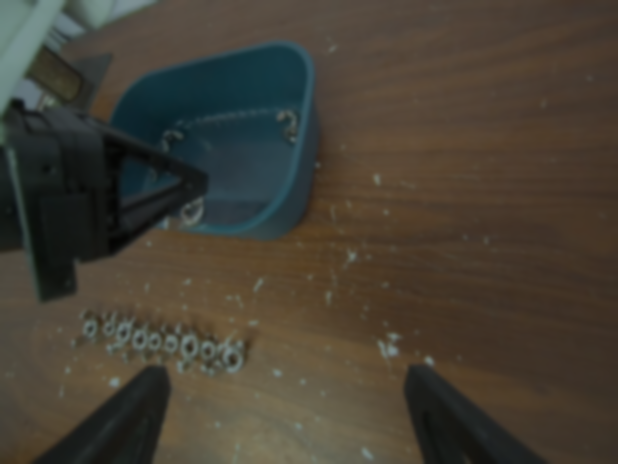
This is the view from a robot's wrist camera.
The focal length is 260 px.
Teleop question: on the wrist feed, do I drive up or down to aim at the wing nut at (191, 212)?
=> Up.
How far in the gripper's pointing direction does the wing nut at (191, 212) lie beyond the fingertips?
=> 12.6 cm.
